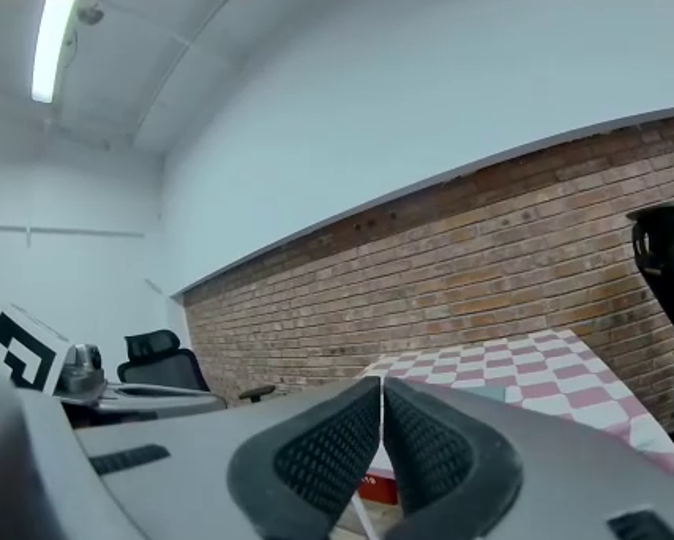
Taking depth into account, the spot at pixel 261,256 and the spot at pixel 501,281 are 55.4 inches apart.
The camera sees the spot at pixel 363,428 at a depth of 3.6 inches.
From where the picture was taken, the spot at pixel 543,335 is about 25.3 inches away.
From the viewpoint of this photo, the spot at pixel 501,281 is 30.4 inches away.
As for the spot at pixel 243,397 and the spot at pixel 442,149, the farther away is the spot at pixel 243,397.
